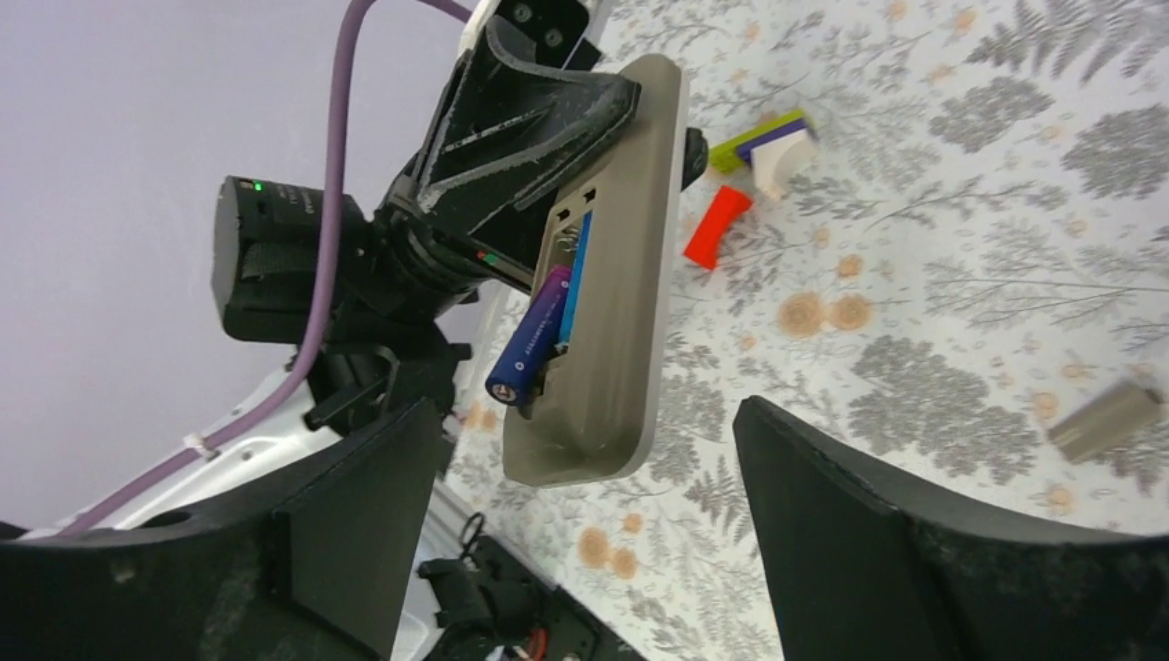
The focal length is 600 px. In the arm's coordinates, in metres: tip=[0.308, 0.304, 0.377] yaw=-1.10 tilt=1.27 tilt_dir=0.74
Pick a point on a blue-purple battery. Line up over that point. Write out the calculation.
Blue-purple battery: at (525, 354)
Where the gripper would land: (586, 410)
Gap right in the picture ≈ -0.007 m
Gap up in the picture ≈ 0.013 m
Picture right, in the arm's axes = (cos(yaw), sin(yaw)) = (cos(-1.10), sin(-1.10)) = (0.454, -0.891)
Picture up, in the arm's axes = (-sin(yaw), cos(yaw)) = (0.891, 0.454)
Move = gap right × picture right + gap up × picture up = -0.007 × (0.454, -0.891) + 0.013 × (0.891, 0.454) = (0.008, 0.012) m
Target = tip + move = (0.308, 0.304) + (0.008, 0.012) = (0.316, 0.316) m
Distance to move = √(0.008² + 0.012²) = 0.014 m
Already lined up (within 0.02 m)? 0.014 < 0.02, so yes
